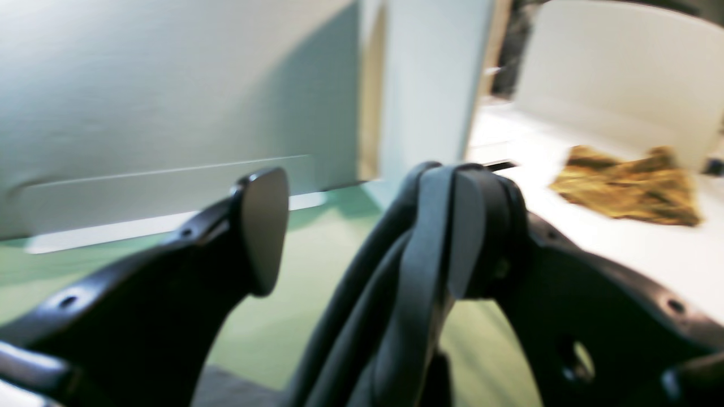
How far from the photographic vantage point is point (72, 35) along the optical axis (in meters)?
0.440

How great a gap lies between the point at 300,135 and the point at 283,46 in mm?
169

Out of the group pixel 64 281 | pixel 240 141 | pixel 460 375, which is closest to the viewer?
pixel 460 375

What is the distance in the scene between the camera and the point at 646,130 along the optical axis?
96.1 cm

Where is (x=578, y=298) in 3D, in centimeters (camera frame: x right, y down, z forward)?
(4.4, 1.9, 6.4)

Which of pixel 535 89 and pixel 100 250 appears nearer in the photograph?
pixel 100 250

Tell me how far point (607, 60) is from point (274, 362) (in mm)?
1288

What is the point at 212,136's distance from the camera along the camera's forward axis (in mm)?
585

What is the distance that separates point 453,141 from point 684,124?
0.867 meters

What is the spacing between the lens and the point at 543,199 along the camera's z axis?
750 mm

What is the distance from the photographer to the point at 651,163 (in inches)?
29.51

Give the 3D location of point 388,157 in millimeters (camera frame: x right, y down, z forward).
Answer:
(49, -117, 731)

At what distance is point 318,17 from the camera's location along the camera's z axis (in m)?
0.547

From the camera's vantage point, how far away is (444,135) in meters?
0.530

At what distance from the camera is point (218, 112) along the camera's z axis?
0.567 metres

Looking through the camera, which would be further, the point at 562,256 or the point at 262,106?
the point at 262,106

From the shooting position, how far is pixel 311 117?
0.637 meters

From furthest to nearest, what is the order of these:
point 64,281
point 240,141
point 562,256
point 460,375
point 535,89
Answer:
1. point 535,89
2. point 240,141
3. point 64,281
4. point 460,375
5. point 562,256

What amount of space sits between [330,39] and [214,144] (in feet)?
0.977

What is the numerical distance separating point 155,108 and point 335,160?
1.142 ft

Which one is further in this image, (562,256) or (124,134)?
(124,134)

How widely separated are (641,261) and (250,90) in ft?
2.584

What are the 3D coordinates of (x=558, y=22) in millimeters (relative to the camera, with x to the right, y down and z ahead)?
(682, -662, 1090)
